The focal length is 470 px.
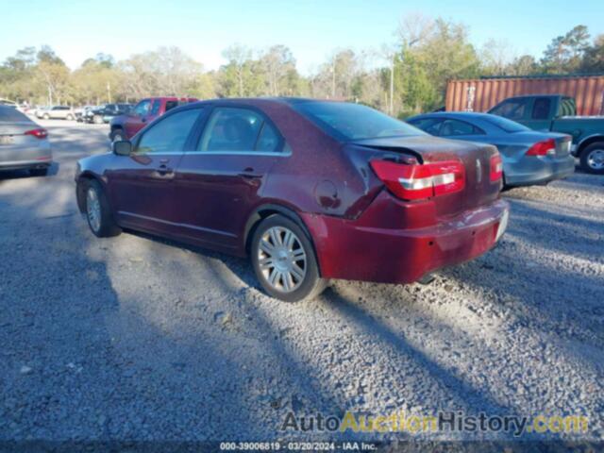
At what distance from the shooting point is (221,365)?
296cm

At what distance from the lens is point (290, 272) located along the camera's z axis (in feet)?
12.3

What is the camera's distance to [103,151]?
16.0 metres

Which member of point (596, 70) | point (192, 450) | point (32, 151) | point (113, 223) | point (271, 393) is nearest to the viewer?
point (192, 450)

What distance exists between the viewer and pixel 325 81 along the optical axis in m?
56.9

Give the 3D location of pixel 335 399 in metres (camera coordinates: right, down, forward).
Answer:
(0.18, 0.95, 2.61)

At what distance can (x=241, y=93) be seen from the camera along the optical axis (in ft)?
210

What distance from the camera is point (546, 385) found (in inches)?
106

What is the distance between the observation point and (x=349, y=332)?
3357mm

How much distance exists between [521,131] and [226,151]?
18.8ft

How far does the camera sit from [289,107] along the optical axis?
12.6 ft

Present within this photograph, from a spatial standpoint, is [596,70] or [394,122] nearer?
[394,122]

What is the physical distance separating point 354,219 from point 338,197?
0.19 m

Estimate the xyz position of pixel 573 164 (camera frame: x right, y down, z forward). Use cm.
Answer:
(456, -104, 797)

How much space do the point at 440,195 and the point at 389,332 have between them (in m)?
1.02

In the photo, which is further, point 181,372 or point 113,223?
point 113,223

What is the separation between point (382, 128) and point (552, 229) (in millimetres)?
3180

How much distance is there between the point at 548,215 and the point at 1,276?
666 cm

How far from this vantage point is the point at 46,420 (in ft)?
8.00

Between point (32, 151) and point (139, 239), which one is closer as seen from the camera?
point (139, 239)

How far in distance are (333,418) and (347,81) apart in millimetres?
54087

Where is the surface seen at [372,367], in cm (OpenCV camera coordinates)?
(43, 87, 291)

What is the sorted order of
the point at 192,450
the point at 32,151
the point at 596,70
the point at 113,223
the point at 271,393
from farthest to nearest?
the point at 596,70 → the point at 32,151 → the point at 113,223 → the point at 271,393 → the point at 192,450
